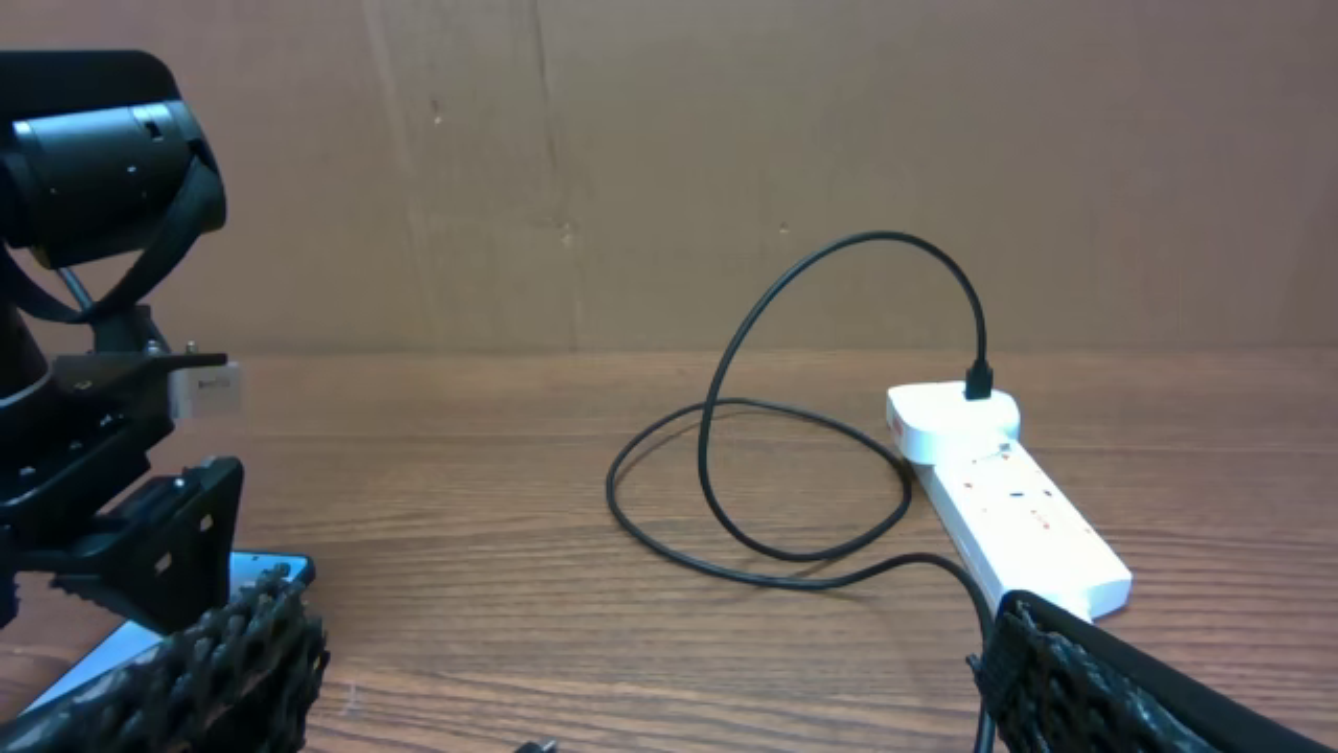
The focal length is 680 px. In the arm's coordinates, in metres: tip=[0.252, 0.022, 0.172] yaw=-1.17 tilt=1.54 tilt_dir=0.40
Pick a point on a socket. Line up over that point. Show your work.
Socket: pixel (1010, 498)
Where the gripper would land: below the image
Error right in the image ≈ 0.177 m
Error up in the image ≈ 0.227 m
Image right, in the arm's axes = (cos(yaw), sin(yaw)) = (cos(-1.17), sin(-1.17)) = (0.390, -0.921)
Image up, in the arm's axes = (-sin(yaw), cos(yaw)) = (0.921, 0.390)
Move = error right · image right + error up · image up = 0.177 · (0.390, -0.921) + 0.227 · (0.921, 0.390) = (0.278, -0.074) m
New position = tip + move = (0.252, 0.022) + (0.278, -0.074) = (0.530, -0.052) m
Length of the move = √(0.278² + (-0.074)²) = 0.288 m
Already lined up (within 0.02 m)? 0.288 ≥ 0.02, so no
